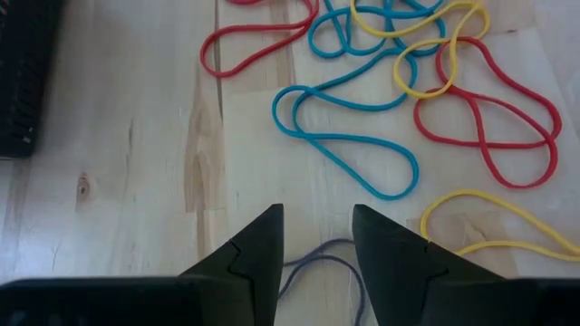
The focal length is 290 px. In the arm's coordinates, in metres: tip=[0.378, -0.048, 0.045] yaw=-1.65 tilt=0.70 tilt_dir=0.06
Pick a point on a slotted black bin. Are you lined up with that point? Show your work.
Slotted black bin: pixel (29, 16)
Going straight down, the gripper lands at: (322, 229)
Offset right in the image ≈ -0.165 m
Offset up in the image ≈ 0.120 m
Image right, in the arm's axes = (cos(yaw), sin(yaw)) = (cos(-1.65), sin(-1.65)) = (-0.079, -0.997)
Image up, in the arm's axes = (-sin(yaw), cos(yaw)) = (0.997, -0.079)
Move = offset right × image right + offset up × image up = -0.165 × (-0.079, -0.997) + 0.120 × (0.997, -0.079) = (0.133, 0.155) m
New position = tip + move = (0.378, -0.048) + (0.133, 0.155) = (0.511, 0.107) m
Distance to move = √(0.133² + 0.155²) = 0.204 m
Lined up (within 0.02 m)? 0.204 ≥ 0.02, so no
